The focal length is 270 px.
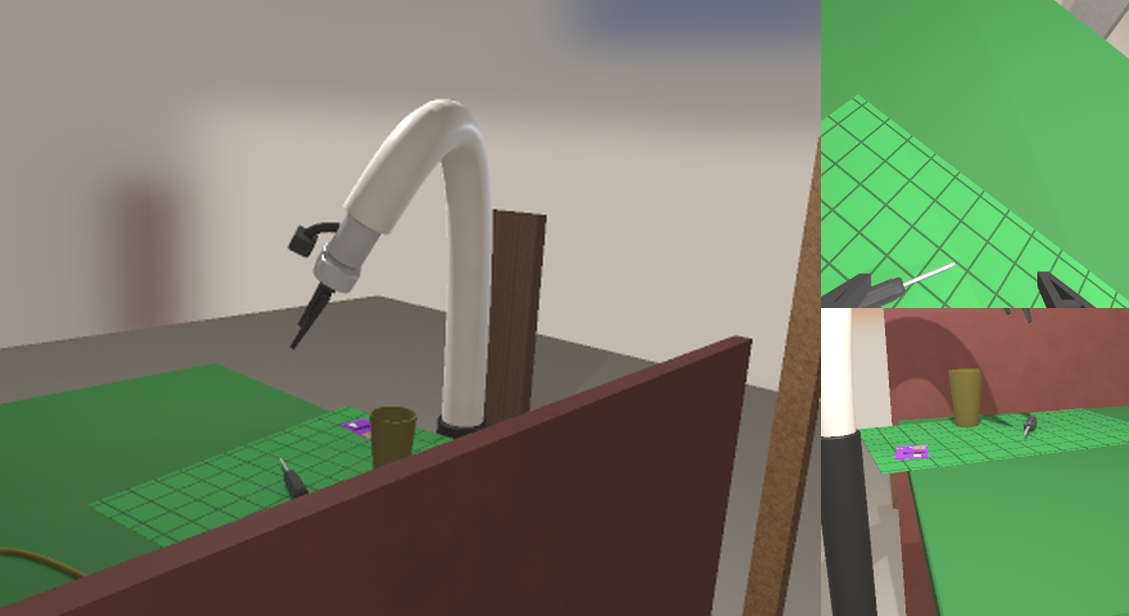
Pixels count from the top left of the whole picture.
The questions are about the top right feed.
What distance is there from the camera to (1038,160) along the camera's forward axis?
1.344ft

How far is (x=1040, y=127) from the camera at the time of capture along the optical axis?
44.0 centimetres

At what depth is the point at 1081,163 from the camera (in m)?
0.42

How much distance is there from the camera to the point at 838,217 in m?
0.32

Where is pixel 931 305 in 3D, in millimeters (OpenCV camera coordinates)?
(-49, 170, 295)

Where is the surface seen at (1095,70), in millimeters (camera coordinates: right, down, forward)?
(238, -164, 529)

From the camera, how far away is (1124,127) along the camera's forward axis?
475 mm

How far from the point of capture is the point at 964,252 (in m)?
0.33

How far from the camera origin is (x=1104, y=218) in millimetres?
385

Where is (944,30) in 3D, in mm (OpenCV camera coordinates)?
(-56, -226, 499)

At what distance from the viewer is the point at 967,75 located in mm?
461

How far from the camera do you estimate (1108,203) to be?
39.8cm
